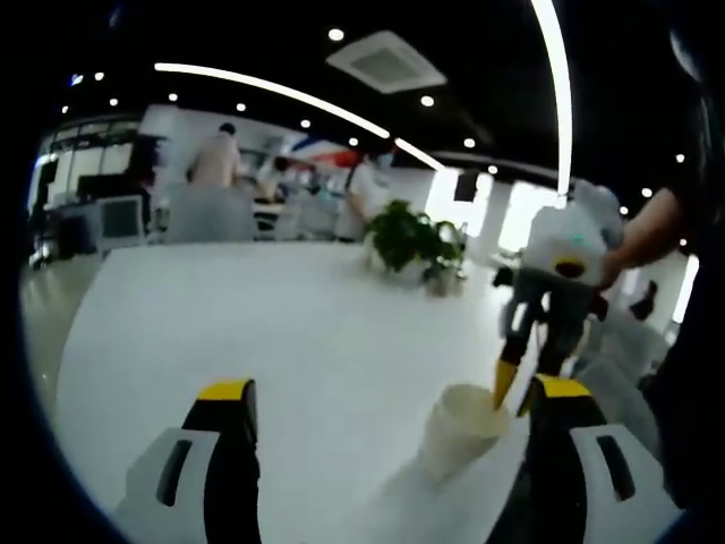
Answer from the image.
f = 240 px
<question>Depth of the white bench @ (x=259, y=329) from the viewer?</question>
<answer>415 mm</answer>
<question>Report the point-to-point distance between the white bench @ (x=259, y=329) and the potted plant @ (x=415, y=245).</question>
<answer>588 mm</answer>
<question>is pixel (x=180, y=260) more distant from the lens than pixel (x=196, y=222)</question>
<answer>no</answer>
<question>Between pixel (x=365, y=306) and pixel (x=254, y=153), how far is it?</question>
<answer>4961 mm</answer>
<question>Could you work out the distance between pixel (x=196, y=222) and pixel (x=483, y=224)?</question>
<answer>5351 mm</answer>
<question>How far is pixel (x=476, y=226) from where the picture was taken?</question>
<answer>5201 mm</answer>
